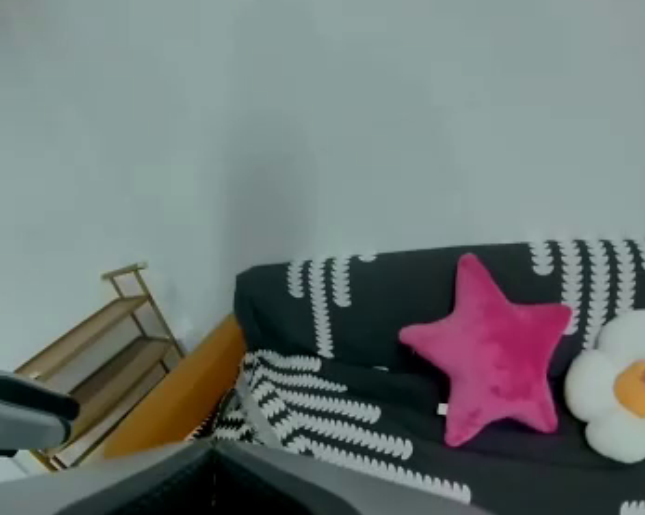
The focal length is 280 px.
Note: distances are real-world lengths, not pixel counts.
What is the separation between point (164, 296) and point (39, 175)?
77.3cm

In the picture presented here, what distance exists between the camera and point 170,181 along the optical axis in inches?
33.37

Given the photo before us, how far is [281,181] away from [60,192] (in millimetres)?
969

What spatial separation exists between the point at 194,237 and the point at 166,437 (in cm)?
66.2

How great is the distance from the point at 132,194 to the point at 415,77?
3.198 ft

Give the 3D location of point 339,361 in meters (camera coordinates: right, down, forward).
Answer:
(0.057, 0.289, 0.783)

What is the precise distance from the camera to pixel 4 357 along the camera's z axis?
53.6 cm

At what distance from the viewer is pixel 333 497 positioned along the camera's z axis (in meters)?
0.059

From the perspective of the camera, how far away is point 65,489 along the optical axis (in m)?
0.035

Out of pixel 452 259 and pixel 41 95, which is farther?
pixel 41 95

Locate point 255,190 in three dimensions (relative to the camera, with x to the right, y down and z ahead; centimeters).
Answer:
(-17.8, -19.1, 78.0)

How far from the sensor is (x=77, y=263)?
2.891ft

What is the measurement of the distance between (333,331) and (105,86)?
3.705ft

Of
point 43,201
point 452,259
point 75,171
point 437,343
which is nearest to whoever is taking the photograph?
point 437,343

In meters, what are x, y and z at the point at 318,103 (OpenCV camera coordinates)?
(0.008, -0.354, 0.644)

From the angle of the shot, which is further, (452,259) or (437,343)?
(452,259)

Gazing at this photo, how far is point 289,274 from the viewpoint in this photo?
0.816 meters

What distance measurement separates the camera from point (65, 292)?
0.815 meters

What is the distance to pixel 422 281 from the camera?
0.676 metres

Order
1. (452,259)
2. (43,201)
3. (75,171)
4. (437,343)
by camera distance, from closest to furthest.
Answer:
(437,343) < (452,259) < (43,201) < (75,171)

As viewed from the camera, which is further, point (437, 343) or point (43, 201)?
point (43, 201)

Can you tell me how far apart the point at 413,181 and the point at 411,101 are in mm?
167

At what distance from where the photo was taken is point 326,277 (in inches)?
30.30
